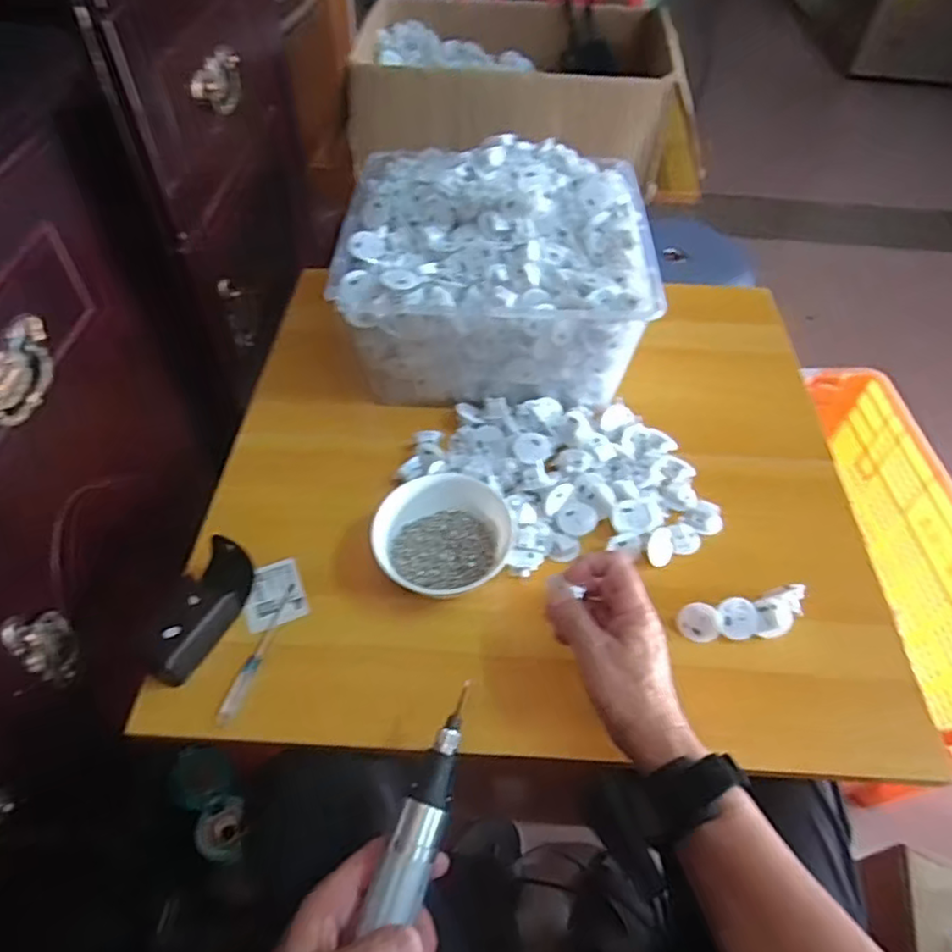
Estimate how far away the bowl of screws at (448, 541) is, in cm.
57.4
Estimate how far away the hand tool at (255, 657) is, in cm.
53.3
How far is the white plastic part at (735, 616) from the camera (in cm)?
54.3
